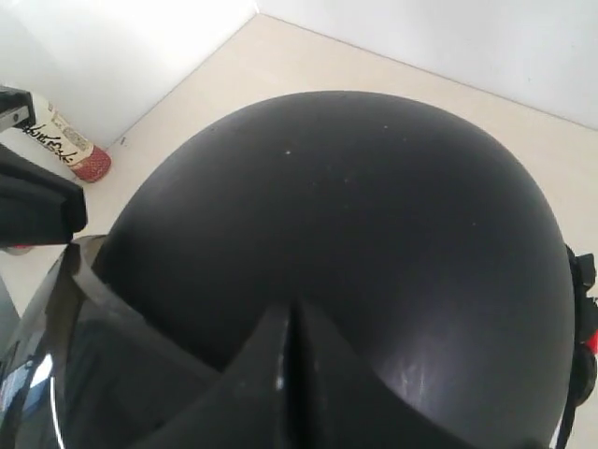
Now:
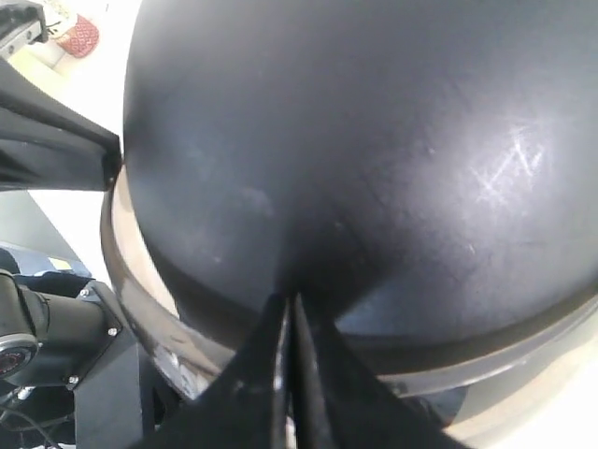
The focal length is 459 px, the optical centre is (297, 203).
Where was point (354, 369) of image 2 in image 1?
on the gripper
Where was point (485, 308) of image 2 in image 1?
out of view
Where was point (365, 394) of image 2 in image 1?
on the gripper
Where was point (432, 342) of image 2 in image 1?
out of view
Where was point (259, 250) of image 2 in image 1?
out of view
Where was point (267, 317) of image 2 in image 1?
on the gripper
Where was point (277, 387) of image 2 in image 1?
on the gripper
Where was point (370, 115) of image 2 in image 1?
hidden
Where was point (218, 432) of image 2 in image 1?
on the gripper
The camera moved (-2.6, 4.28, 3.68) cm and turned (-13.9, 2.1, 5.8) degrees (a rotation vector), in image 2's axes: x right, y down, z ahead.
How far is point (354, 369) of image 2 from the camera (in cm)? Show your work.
In image 1: it moves with the camera, so can't triangulate
Estimated depth: about 8.2 cm
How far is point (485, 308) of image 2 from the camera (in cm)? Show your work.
In image 1: out of view, so can't triangulate
Estimated depth: about 11.8 cm
